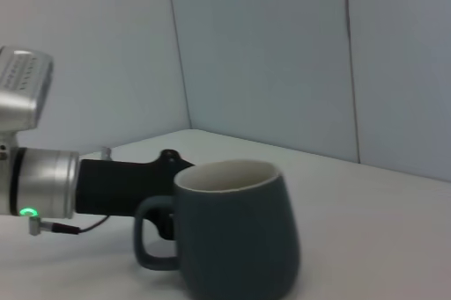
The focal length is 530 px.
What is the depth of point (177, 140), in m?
0.934
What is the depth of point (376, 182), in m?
0.601
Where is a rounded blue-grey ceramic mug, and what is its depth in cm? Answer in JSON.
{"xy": [237, 244], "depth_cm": 37.9}
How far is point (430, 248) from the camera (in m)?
0.436
